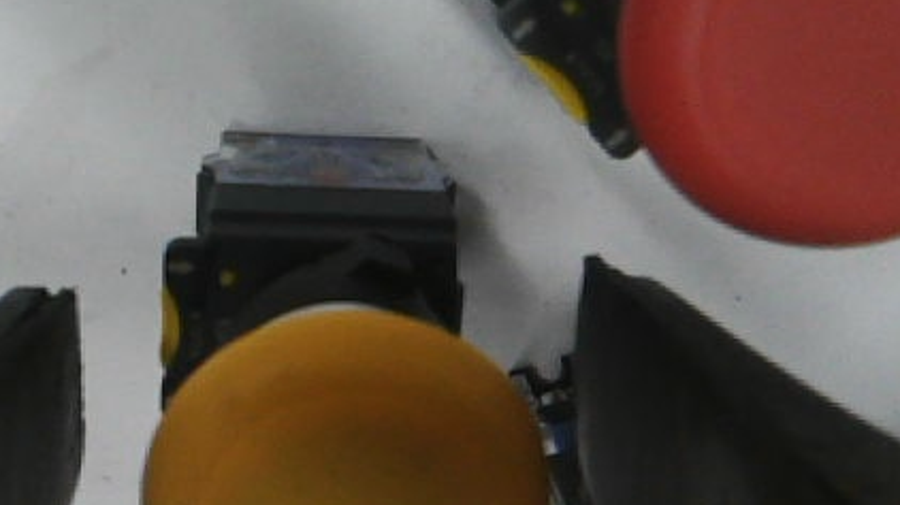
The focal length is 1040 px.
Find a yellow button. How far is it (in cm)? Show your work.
Location: (346, 471)
Edge pixels: (143, 489), (547, 489)
Size in the image = 547 - 143 = 404 px
True size: about 3.8 cm
Distance from the camera = focal length * true size / size in the image = 1040 * 3.8 / 404 = 9.8 cm
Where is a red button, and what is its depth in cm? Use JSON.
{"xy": [815, 28], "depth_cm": 8.5}
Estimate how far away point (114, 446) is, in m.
0.18
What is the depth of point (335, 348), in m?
0.10
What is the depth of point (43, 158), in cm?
16.5
